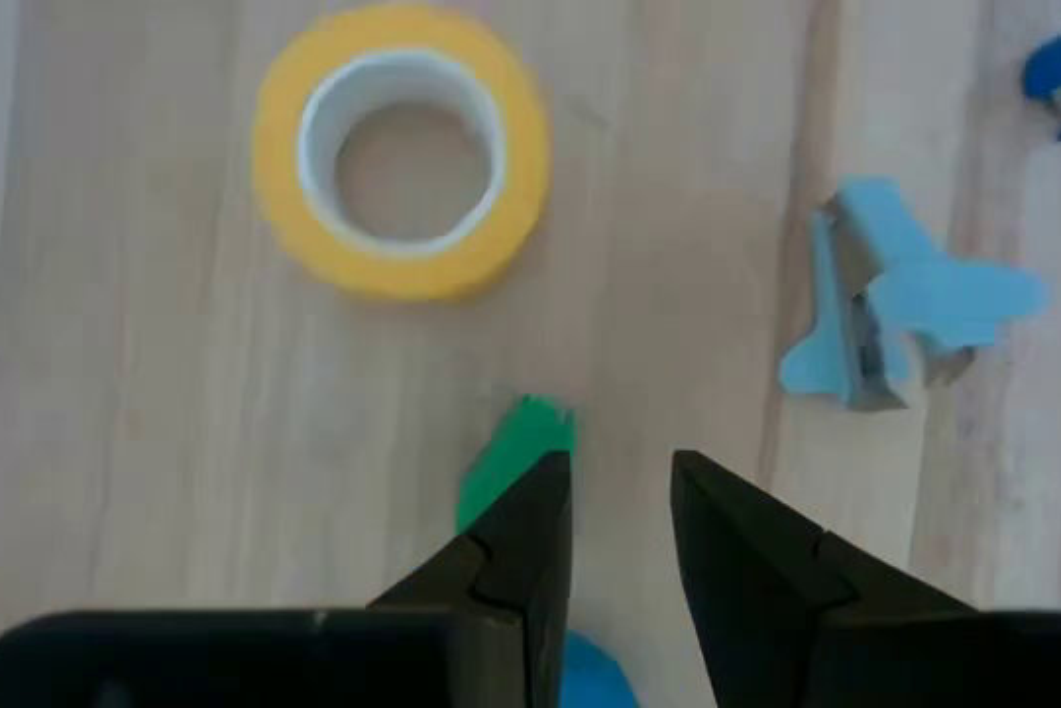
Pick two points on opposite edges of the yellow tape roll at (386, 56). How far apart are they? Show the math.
Real size ≈ 6.0 cm
Edge pixels: (254, 153), (547, 153)
Size in the image = 547 - 254 = 293 px
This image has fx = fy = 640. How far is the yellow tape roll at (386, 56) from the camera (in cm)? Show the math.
Depth = focal length * real size / size in the image = 640 * 6.0 / 293 = 13.1 cm
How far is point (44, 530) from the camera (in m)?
0.15
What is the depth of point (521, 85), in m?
0.13
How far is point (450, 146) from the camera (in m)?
0.15
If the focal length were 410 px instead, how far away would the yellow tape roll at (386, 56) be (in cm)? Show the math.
Depth = focal length * real size / size in the image = 410 * 6.0 / 293 = 8.4 cm
